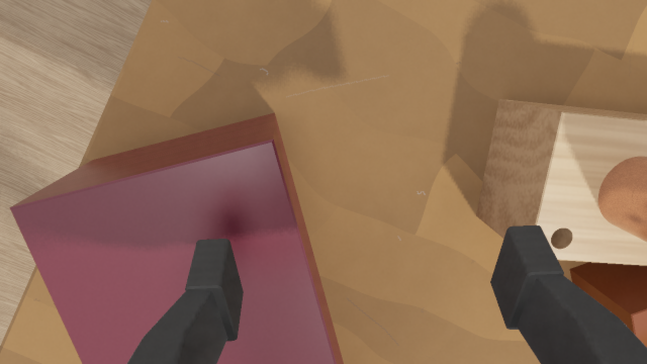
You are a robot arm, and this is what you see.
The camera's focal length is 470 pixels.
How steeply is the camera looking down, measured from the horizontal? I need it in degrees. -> 74 deg
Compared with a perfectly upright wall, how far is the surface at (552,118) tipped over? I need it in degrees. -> 0 deg
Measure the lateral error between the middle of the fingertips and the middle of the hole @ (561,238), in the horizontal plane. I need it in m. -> 0.093 m
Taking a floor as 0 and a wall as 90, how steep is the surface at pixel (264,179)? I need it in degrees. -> 0 deg
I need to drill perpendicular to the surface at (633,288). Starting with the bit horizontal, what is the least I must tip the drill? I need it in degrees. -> 0 deg
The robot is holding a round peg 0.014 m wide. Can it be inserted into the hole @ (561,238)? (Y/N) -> N
